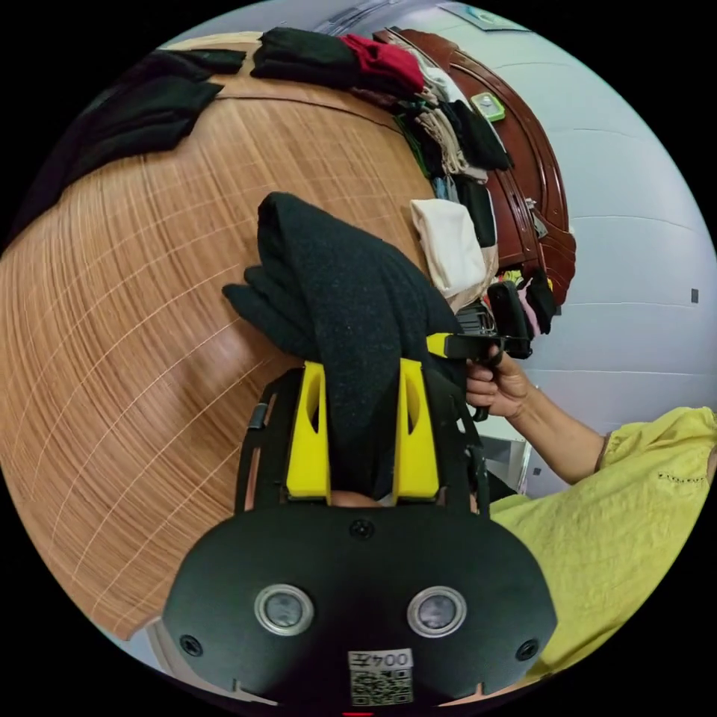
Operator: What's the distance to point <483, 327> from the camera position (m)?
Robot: 1.203 meters
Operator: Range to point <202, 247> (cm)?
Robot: 22.2 centimeters
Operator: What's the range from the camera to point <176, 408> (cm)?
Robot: 21.2 centimeters
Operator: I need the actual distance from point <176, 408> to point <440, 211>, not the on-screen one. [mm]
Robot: 782 millimeters
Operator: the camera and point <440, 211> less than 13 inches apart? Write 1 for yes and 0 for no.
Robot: 0
